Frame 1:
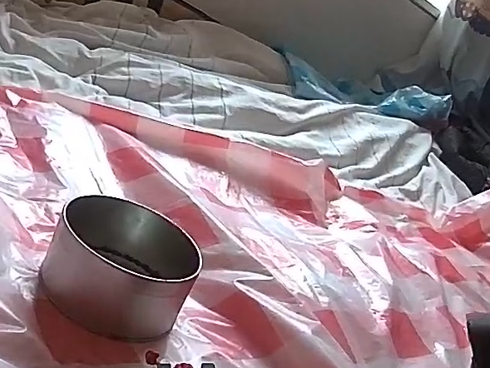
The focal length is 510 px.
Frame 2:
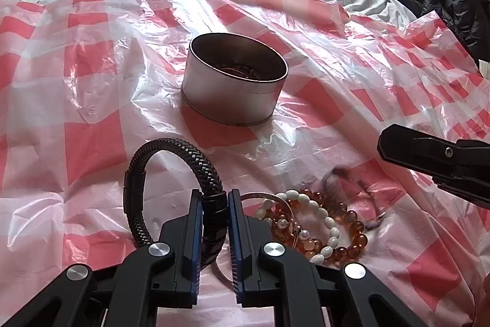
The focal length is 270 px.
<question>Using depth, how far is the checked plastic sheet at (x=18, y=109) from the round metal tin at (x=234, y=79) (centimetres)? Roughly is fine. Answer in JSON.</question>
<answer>{"answer_cm": 19}</answer>
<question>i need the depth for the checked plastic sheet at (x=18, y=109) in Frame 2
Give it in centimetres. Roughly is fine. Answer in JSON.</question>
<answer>{"answer_cm": 19}</answer>
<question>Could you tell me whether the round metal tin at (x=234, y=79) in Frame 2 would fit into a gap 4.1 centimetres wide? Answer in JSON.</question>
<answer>{"answer": false}</answer>
